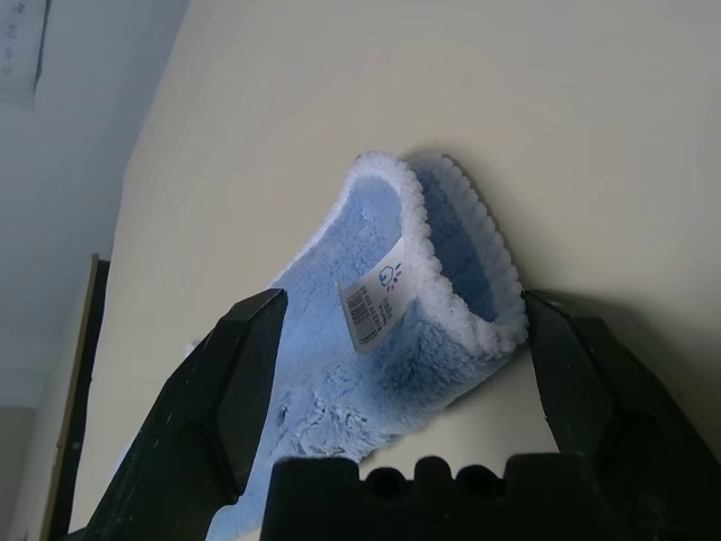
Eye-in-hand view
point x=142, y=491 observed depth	0.064 m
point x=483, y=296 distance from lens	0.127 m
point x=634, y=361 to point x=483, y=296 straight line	0.047 m
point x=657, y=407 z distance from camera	0.073 m
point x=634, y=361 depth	0.084 m
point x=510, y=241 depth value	0.132 m
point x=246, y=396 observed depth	0.095 m
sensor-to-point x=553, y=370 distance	0.100 m
